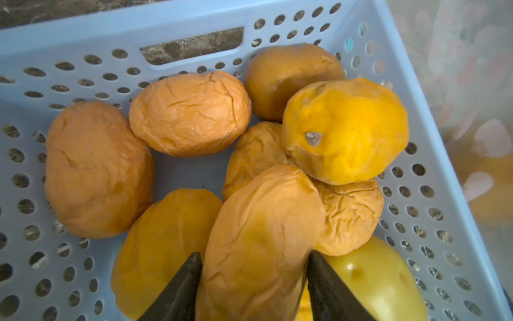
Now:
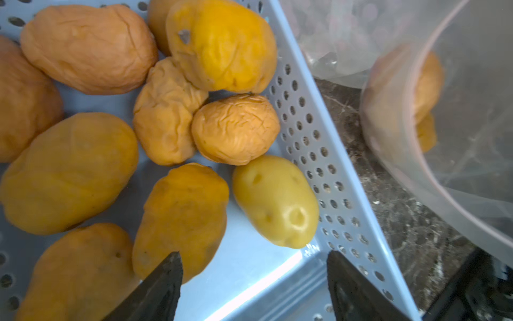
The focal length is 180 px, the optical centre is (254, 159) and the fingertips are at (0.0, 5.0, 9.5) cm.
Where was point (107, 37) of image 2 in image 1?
[212, 114]
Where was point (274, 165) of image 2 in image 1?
[377, 257]
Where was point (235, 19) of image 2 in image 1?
[380, 119]
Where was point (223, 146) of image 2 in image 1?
[331, 247]
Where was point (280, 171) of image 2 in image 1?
[385, 268]
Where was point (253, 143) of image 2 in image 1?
[361, 239]
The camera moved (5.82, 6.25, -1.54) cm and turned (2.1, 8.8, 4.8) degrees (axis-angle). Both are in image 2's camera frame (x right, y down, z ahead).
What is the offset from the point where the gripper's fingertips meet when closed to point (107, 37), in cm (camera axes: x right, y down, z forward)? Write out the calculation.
Same point in image 1: (212, 114)
Lens distortion: small
With the camera's turn undone = (212, 114) rotated by (-2.1, -8.8, -4.8) degrees = (178, 124)
Parallax in y = 124 - 37 = 87 px
Pixels from centre = 124 - 159 = -35 px
Depth = (focal length · move down - pixels from centre · move ahead) / parallax = (180 · 6.25 - (-35) · (-1.54)) / 87 = (1125 - 53.9) / 87 = 1071.1 / 87 = 12.3 cm
Right of the camera ≈ -10.1 cm
Down from the camera ≈ -7.8 cm
From the fingertips = (right, down, depth) - fingertips = (-10.1, -7.8, 12.3) - (0.0, 5.0, 9.5) = (-10.1, -12.8, 2.8) cm
Between the fingers? no
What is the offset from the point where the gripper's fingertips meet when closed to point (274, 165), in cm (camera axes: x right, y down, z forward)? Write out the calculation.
Same point in image 1: (377, 257)
Lens distortion: small
With the camera's turn undone = (377, 257) rotated by (-2.1, -8.8, -4.8) degrees = (349, 248)
Parallax in y = 248 - 165 = 83 px
Pixels from centre = 248 - 159 = 89 px
Depth = (focal length · move down - pixels from centre · move ahead) / parallax = (180 · 6.25 - 89 · (-1.54)) / 83 = (1125 - (-137.06)) / 83 = 1262.06 / 83 = 15.2 cm
Right of the camera = (x - centre x) · depth / focal length = (274 - 254) · 15.2 / 180 = 1.7 cm
Down from the camera = (y - centre y) · depth / focal length = (165 - 159) · 15.2 / 180 = 0.5 cm
From the fingertips = (right, down, depth) - fingertips = (1.7, 0.5, 15.2) - (0.0, 5.0, 9.5) = (1.7, -4.5, 5.7) cm
Between the fingers? no
